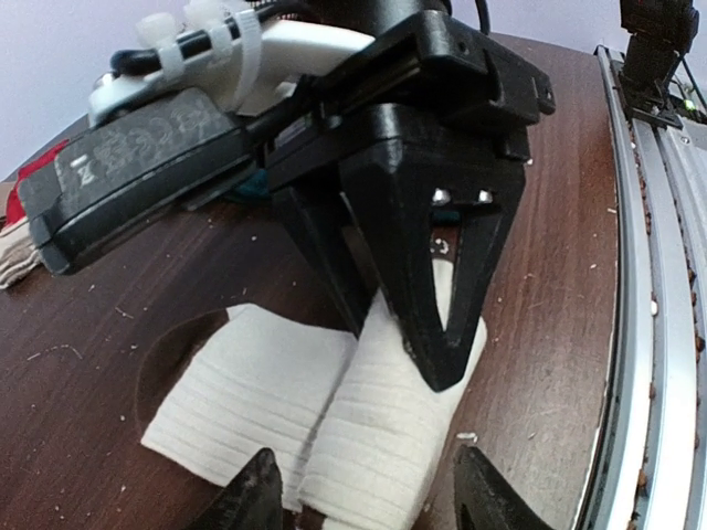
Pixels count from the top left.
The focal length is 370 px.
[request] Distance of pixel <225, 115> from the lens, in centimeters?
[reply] 7.1 centimeters
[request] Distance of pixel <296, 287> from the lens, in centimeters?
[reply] 18.4 centimeters
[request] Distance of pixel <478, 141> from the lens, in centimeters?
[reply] 10.3 centimeters
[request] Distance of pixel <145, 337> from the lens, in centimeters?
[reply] 17.1 centimeters
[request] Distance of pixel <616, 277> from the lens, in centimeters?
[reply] 17.0 centimeters
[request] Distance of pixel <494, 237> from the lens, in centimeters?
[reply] 11.6 centimeters
